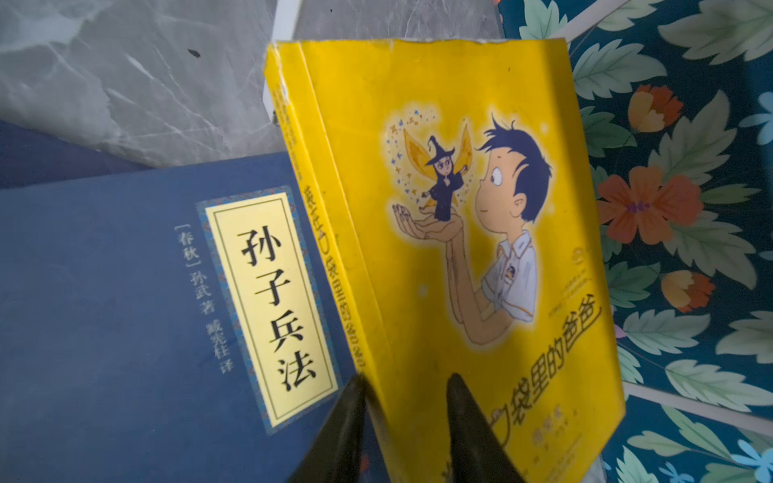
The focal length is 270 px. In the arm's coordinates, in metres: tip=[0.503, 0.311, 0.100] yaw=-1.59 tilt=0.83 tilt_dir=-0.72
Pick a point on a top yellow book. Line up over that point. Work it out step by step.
Top yellow book: at (460, 250)
Where the gripper would land: (401, 387)
Error right in the picture ≈ 0.024 m
Error up in the picture ≈ 0.045 m
Picture right, in the arm's axes = (cos(yaw), sin(yaw)) = (cos(-1.59), sin(-1.59)) = (-0.019, -1.000)
Picture up, in the arm's axes = (-sin(yaw), cos(yaw)) = (1.000, -0.019)
Move = error right × picture right + error up × picture up = 0.024 × (-0.019, -1.000) + 0.045 × (1.000, -0.019) = (0.045, -0.025) m
Goal = tip + move = (0.503, 0.311) + (0.045, -0.025) = (0.548, 0.286) m
Distance to move = √(0.045² + (-0.025)²) = 0.051 m
Already lined up (within 0.02 m)? 0.051 ≥ 0.02, so no
